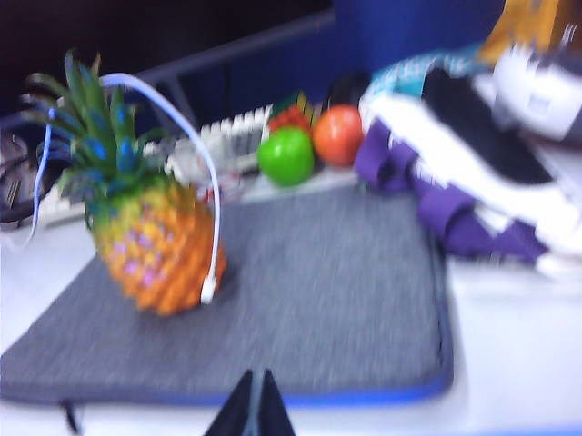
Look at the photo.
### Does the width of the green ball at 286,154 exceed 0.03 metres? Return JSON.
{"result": true}

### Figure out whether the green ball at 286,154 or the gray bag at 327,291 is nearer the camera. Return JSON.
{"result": "gray bag"}

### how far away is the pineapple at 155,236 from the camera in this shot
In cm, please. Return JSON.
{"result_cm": 34.3}

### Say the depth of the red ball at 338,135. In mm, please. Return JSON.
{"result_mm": 538}

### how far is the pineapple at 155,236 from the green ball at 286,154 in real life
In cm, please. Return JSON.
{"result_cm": 24.8}

